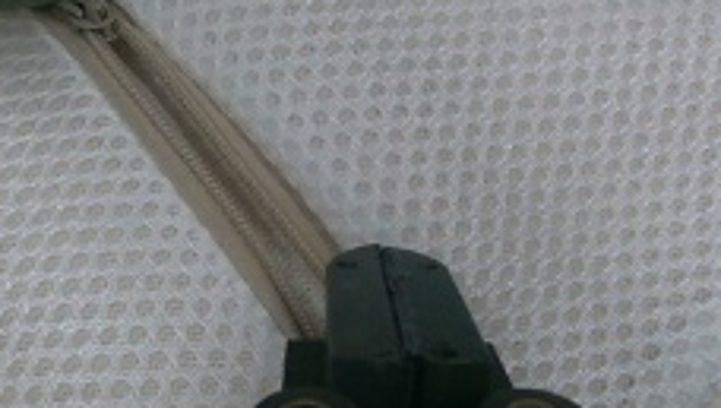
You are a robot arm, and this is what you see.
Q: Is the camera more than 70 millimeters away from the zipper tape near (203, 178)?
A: Yes
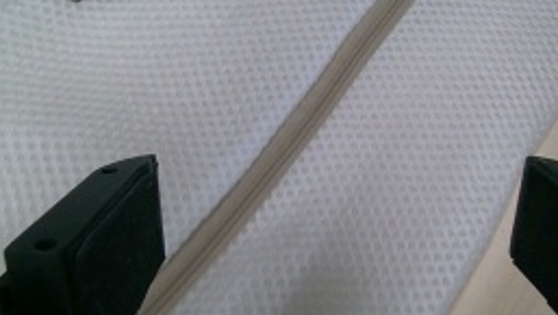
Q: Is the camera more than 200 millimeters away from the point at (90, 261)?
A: No
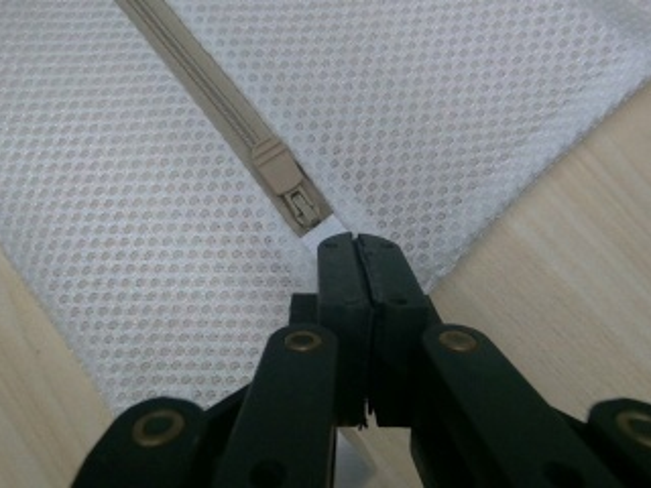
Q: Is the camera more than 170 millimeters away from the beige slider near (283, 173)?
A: No
